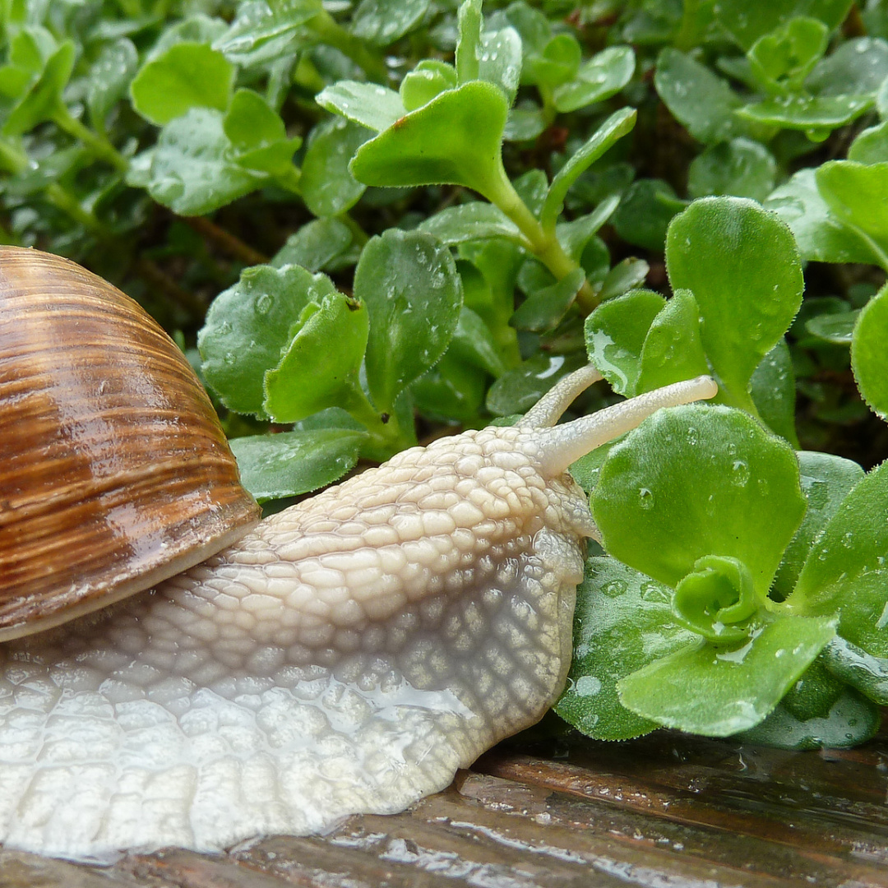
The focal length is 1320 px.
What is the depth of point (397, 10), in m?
0.110
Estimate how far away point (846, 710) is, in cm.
8.2
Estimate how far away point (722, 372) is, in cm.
8.8
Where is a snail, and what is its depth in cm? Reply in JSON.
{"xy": [205, 644], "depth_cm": 9.8}
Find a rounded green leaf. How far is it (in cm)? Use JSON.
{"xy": [726, 678], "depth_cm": 7.4}
